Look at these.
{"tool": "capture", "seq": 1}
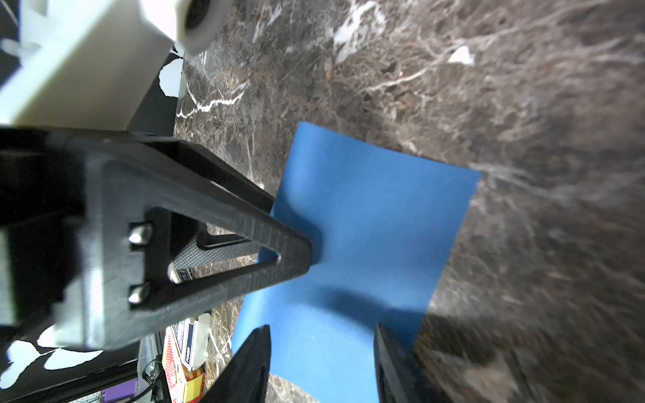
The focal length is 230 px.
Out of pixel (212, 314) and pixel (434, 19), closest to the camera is pixel (434, 19).
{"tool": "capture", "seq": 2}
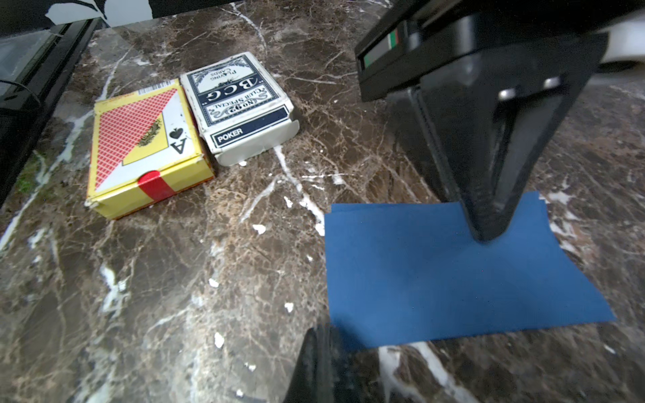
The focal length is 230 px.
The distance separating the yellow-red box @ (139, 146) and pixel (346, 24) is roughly 26.1 cm.
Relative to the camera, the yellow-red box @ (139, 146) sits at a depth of 15.0 cm.
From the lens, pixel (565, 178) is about 13.7 cm away.
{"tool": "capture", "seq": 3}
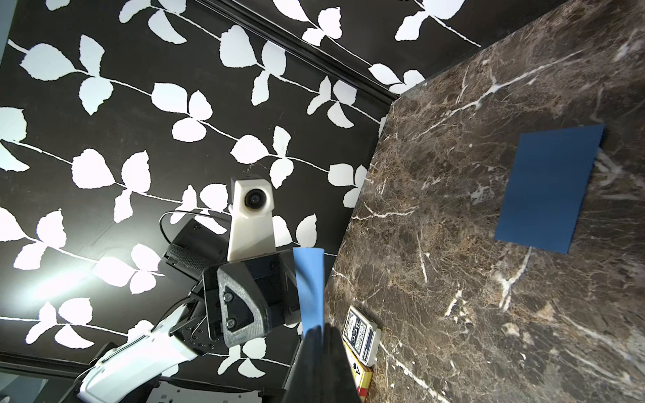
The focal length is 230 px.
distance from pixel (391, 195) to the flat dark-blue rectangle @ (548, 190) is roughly 30.1 cm
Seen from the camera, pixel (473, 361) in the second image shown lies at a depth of 9.3 cm.
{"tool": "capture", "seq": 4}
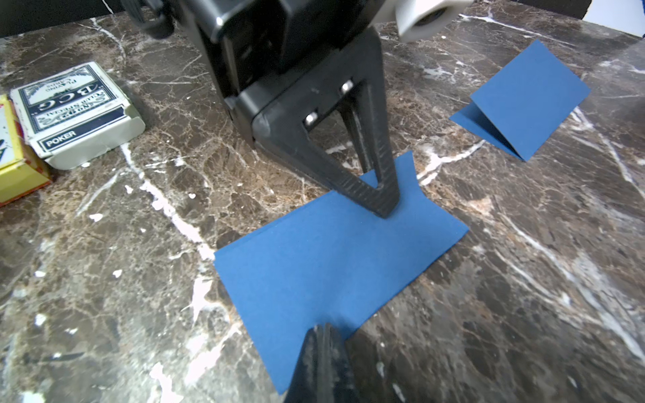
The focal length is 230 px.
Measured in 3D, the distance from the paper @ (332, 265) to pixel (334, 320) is 2.3 cm.
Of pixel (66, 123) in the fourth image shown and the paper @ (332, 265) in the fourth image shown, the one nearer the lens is the paper @ (332, 265) in the fourth image shown.
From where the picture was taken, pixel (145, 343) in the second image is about 10.5 cm away.
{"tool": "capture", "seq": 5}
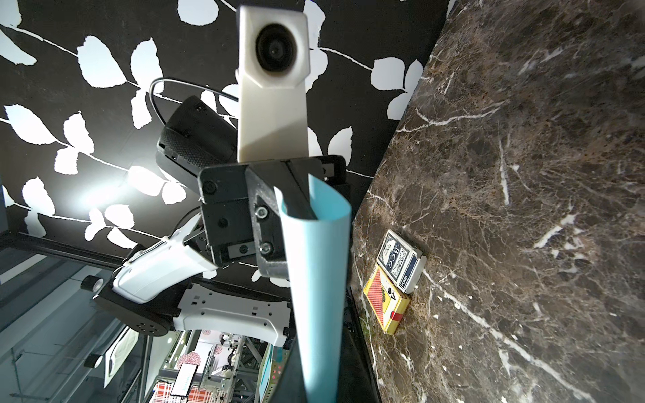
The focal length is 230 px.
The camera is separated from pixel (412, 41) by 54.9 cm.
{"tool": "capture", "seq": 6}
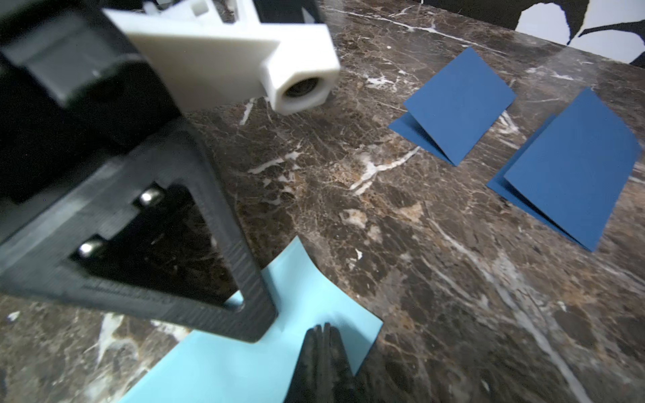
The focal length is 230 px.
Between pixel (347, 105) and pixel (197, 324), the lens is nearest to pixel (197, 324).
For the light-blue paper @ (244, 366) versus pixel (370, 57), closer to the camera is the light-blue paper @ (244, 366).
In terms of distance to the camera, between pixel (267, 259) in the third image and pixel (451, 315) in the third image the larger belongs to pixel (451, 315) in the third image.
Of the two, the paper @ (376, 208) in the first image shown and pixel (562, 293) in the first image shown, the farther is the paper @ (376, 208) in the first image shown.
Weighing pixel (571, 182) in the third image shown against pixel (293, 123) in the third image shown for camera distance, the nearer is pixel (571, 182) in the third image shown.
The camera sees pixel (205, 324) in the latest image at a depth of 7.9 cm.
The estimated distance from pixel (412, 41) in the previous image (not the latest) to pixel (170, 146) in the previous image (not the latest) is 60.3 cm.
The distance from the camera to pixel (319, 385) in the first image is 11.0 cm.
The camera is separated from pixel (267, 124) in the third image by 66.9 cm.
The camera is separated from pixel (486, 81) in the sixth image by 20.3 cm.
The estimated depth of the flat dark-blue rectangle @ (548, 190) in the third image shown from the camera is 23.2 cm.
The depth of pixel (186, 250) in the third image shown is 26.0 cm.
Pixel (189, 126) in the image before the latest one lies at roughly 19.2 cm from the camera.
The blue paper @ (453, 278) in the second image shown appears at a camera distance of 10.8 cm.
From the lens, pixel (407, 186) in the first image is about 9.0 cm away.
